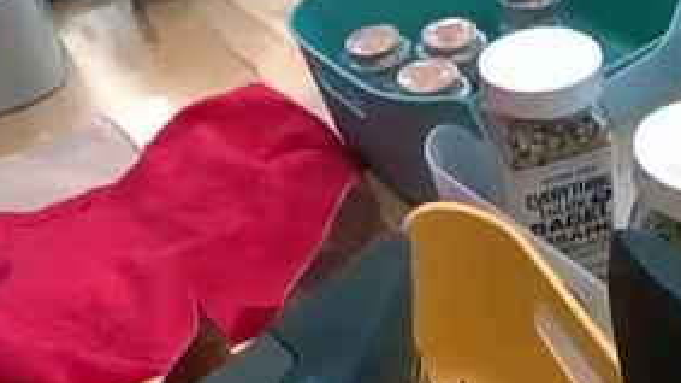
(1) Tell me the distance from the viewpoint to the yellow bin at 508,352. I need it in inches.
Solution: 11 in
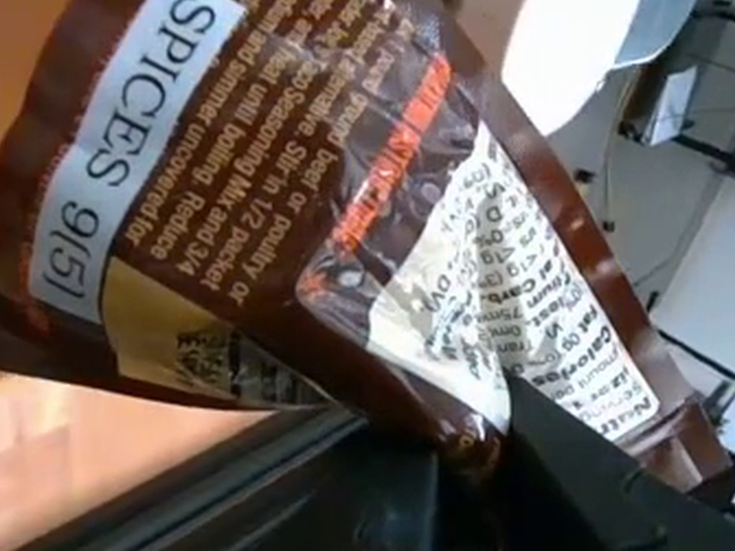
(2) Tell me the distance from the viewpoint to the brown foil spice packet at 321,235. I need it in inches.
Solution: 3 in
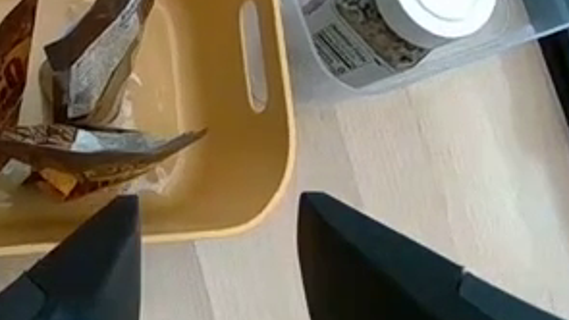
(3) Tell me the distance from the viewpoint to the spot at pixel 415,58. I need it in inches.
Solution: 11 in
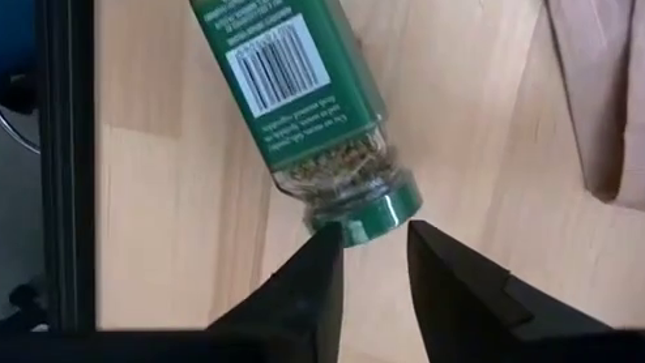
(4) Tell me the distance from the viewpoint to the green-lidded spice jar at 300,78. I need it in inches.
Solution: 5 in
